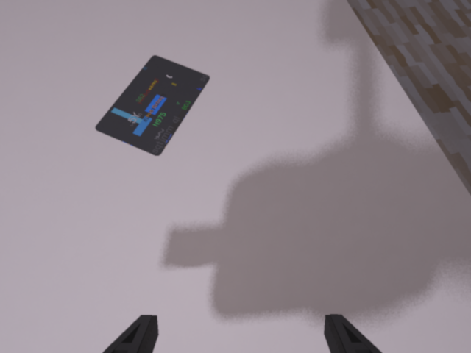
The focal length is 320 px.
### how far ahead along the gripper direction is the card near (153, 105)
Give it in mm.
131

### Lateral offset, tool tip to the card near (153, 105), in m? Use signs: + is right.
-0.067

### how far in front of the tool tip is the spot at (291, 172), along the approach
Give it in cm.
10.3

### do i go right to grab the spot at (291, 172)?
Yep.

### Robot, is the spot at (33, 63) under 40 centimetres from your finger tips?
Yep.

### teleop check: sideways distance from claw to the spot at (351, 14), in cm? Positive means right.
+11.0

